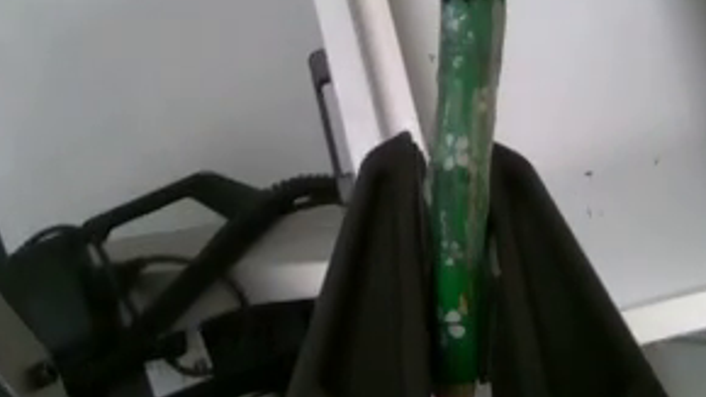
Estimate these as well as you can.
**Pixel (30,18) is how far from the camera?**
107.8cm

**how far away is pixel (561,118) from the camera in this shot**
53.0cm

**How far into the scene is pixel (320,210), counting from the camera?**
72.7cm

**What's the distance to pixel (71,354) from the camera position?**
67.5cm

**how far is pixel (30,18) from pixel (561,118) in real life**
81.4cm

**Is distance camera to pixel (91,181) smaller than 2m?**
Yes

